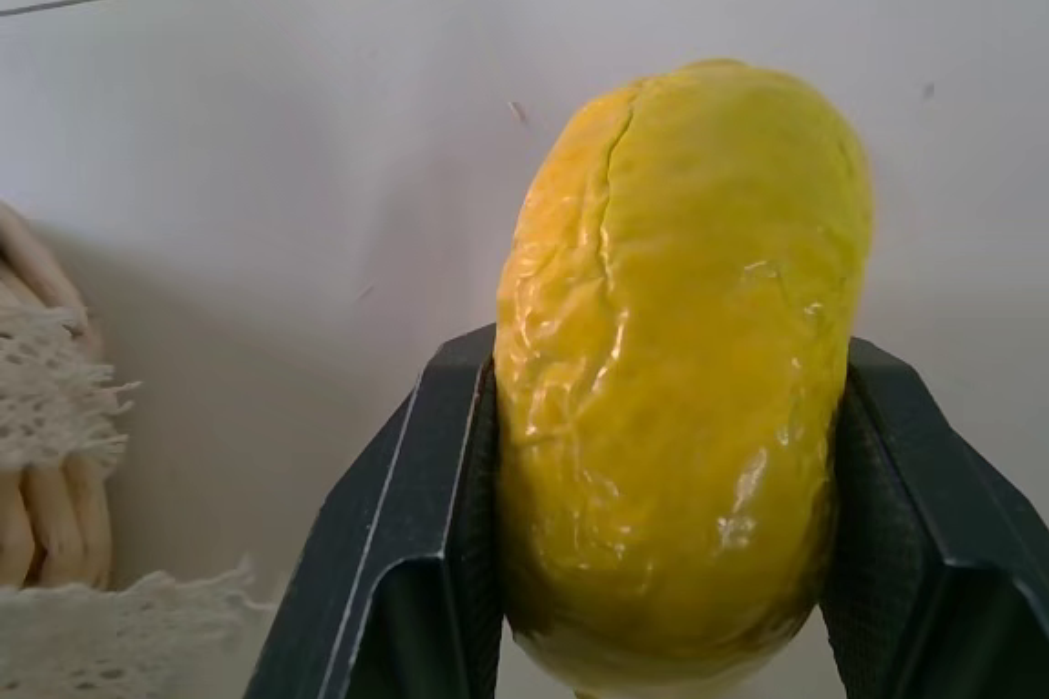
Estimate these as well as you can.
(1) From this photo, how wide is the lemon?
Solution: about 33mm
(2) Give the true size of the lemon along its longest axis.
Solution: about 66mm
